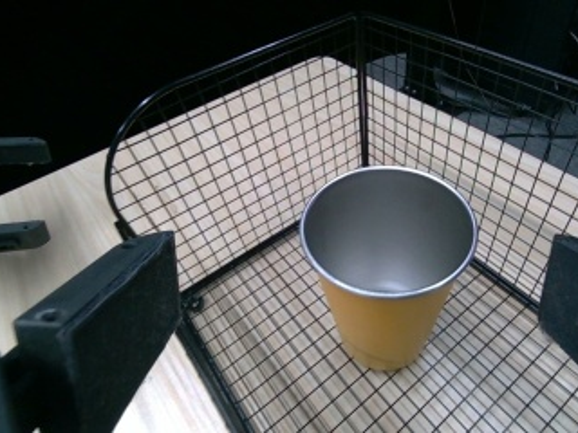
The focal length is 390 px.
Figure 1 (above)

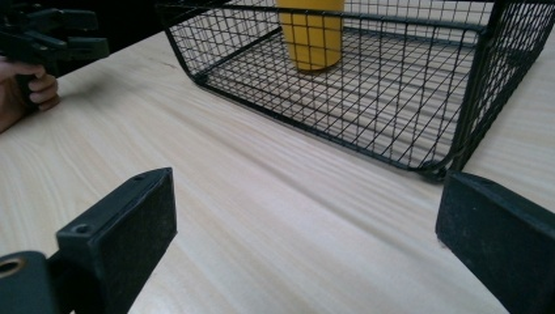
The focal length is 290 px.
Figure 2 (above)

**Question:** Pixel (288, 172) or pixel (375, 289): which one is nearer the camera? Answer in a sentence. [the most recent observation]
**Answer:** In the comparison between pixel (288, 172) and pixel (375, 289), the closer to the camera is pixel (375, 289).

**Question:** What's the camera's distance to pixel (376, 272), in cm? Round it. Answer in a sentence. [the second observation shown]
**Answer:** The range from the camera to pixel (376, 272) is 16 centimeters.

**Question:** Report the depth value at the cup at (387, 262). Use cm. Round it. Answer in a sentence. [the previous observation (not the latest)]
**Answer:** From where the picture was taken, the cup at (387, 262) is about 27 centimeters away.

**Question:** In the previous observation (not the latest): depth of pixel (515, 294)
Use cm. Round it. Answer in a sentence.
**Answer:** The camera is separated from pixel (515, 294) by 27 centimeters.

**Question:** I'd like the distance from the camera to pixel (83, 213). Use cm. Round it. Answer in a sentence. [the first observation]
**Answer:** The range from the camera to pixel (83, 213) is 42 centimeters.

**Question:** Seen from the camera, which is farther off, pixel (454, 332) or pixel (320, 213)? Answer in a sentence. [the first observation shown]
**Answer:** Measured from the camera, the farther of pixel (454, 332) and pixel (320, 213) is pixel (454, 332).

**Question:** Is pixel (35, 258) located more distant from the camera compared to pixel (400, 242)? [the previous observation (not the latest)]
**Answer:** Yes

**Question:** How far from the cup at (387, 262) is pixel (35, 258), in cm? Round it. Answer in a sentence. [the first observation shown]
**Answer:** Pixel (35, 258) and the cup at (387, 262) are 33 centimeters apart.

